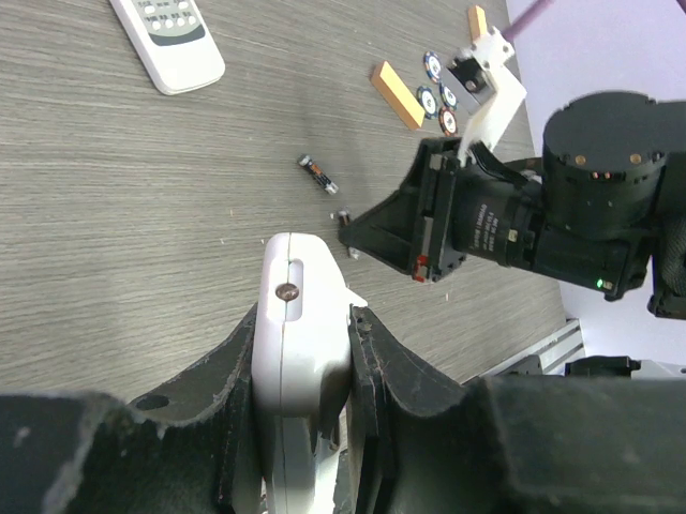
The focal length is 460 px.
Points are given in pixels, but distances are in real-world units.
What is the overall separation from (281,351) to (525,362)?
60.7 cm

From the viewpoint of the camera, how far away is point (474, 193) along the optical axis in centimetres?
31.4

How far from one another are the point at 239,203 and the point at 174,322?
9.8 cm

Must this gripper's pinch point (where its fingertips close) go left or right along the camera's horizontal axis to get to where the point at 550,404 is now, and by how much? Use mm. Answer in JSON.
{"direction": "right", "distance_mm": 25}

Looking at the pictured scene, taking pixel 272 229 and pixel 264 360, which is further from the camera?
pixel 272 229

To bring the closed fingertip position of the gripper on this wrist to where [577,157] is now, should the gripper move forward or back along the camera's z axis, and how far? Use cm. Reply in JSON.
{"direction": "forward", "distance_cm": 7.6}

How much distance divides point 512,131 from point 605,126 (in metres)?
0.536

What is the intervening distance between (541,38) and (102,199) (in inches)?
31.13

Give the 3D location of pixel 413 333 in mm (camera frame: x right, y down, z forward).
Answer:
(69, 76, 461)

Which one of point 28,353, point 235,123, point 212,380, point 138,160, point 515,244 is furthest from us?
point 235,123

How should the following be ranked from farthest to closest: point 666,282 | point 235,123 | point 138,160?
point 235,123, point 138,160, point 666,282

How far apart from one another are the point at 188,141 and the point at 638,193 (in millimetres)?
265

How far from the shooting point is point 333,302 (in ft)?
0.334

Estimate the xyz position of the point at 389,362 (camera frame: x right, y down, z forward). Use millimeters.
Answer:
(10, 22, 97)

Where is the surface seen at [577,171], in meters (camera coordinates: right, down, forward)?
(0.112, -0.041, 0.225)

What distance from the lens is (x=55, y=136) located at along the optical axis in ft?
0.810

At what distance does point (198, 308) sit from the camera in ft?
0.969

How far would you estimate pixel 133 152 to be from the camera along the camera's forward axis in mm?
278

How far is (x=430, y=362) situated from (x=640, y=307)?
465 millimetres

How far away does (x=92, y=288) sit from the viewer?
0.250 m

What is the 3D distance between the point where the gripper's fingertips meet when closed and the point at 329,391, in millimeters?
57

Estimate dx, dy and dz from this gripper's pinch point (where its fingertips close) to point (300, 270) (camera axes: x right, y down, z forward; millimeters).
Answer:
(0, -16, -43)

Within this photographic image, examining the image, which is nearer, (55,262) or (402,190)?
(55,262)

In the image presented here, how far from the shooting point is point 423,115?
51.3 centimetres

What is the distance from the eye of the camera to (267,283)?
102 mm

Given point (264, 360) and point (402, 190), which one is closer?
point (264, 360)

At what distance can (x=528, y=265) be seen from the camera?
0.305m
